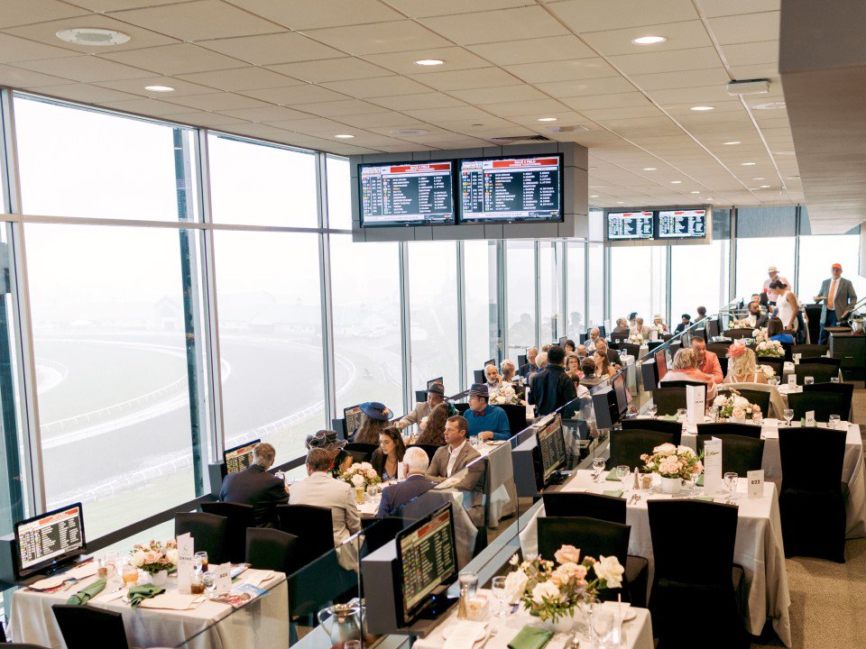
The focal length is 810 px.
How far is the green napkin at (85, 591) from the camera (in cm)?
498.8
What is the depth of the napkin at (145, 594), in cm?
491.0
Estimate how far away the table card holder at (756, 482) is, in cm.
564.5
